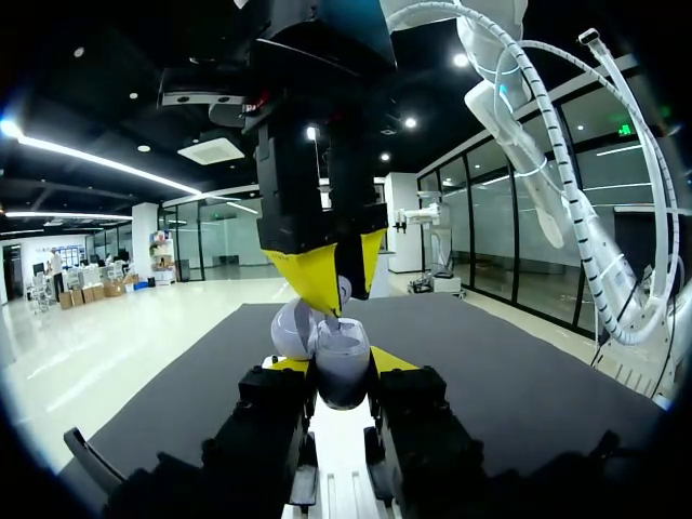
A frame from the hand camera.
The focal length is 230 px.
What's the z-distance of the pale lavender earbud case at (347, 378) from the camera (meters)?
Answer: around 0.09 m
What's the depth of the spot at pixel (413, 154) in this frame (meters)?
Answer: around 3.68 m
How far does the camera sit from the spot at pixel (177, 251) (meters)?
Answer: around 4.57 m
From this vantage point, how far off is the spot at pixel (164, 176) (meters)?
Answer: around 3.22 m
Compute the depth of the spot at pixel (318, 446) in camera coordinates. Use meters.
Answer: around 0.16 m
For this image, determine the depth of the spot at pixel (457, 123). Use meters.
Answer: around 2.50 m
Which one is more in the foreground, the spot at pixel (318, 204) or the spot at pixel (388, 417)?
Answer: the spot at pixel (388, 417)
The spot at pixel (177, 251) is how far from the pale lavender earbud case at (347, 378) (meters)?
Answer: around 6.24 m
